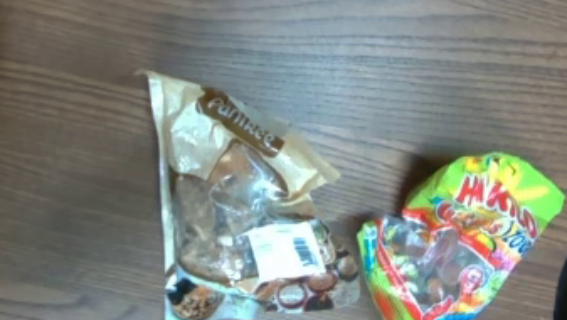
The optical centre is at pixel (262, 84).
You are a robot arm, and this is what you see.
Please state where the packet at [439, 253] is relative to the camera as three numbers (x, y, z) in cm, using axes x right, y down, z forward. (13.1, 12.4, 40.1)
